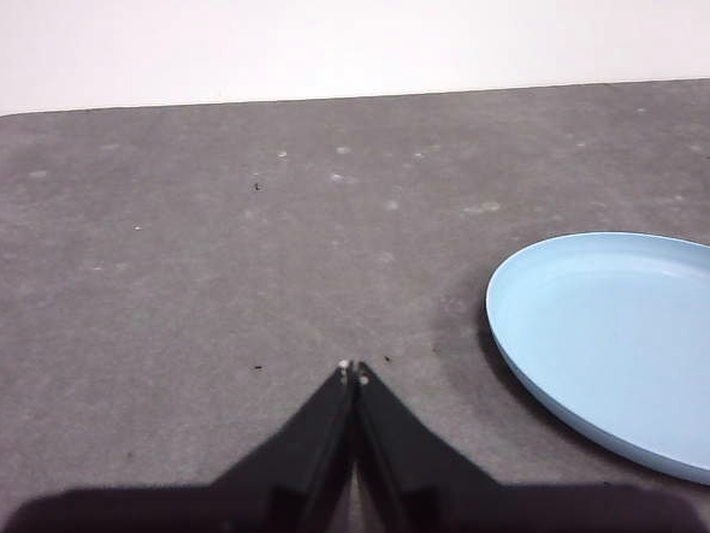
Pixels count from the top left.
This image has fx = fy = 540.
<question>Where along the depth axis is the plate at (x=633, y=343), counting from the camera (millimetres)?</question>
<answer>about 320 mm</answer>
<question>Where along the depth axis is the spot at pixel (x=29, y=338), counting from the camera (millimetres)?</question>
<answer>about 329 mm</answer>
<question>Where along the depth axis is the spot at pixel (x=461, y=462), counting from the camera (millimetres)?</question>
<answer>about 86 mm</answer>
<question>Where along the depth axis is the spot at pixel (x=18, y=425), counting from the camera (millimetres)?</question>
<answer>about 274 mm</answer>
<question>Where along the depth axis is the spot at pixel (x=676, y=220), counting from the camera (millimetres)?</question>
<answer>about 457 mm</answer>
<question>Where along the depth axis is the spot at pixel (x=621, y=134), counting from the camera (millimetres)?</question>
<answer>about 631 mm</answer>
